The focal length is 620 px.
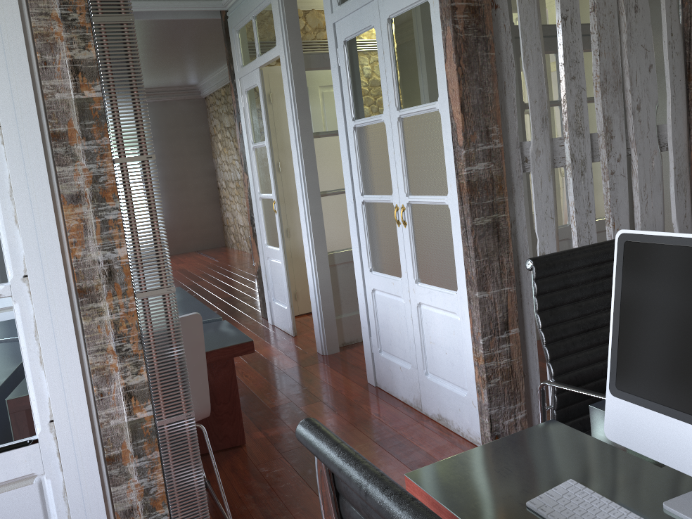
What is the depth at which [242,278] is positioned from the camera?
8.17m

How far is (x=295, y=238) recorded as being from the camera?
5.72 meters

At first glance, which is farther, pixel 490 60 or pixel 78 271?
pixel 490 60

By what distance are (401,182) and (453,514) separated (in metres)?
2.15

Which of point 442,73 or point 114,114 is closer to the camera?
point 114,114

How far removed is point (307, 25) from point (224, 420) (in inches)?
150

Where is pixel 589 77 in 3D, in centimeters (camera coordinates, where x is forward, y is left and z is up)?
(556, -220, 165)

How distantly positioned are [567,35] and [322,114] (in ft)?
7.68

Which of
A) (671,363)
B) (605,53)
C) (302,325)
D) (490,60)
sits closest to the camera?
(671,363)

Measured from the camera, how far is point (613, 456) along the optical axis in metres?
1.33

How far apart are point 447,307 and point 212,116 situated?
9.04 meters

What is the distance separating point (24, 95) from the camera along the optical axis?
1.68m

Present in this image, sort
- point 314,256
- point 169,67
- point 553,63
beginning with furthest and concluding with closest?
point 169,67
point 553,63
point 314,256

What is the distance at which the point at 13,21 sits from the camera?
5.42ft

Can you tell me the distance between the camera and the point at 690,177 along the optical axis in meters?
2.82

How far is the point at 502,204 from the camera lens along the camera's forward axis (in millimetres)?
2298

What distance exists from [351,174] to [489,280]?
5.10 feet

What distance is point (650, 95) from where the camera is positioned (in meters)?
2.64

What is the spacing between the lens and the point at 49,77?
169 cm

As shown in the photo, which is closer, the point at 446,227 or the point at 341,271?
the point at 446,227

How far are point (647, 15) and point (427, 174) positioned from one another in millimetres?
1144

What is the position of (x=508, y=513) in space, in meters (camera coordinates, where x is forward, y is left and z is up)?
(1.18, -0.30, -0.47)

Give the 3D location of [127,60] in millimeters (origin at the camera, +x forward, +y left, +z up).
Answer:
(1752, 625, 568)
